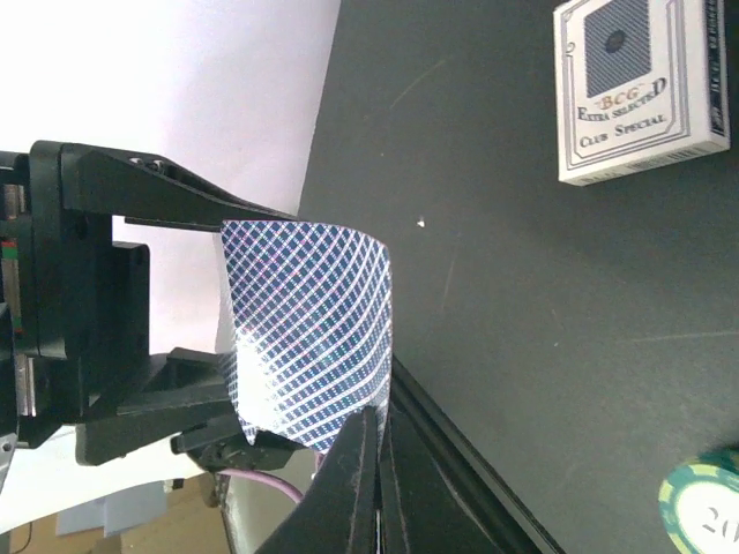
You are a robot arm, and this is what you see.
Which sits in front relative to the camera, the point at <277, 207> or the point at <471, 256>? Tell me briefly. Closer: the point at <471, 256>
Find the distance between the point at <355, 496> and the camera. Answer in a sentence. It's about 6.3 centimetres away.
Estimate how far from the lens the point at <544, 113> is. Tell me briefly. 25.4 centimetres from the camera.
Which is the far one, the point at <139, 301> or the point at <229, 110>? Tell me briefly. Looks like the point at <229, 110>.
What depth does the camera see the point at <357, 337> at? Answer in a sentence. That's 10.9 centimetres.
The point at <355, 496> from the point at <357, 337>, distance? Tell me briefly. 4.9 centimetres or so.
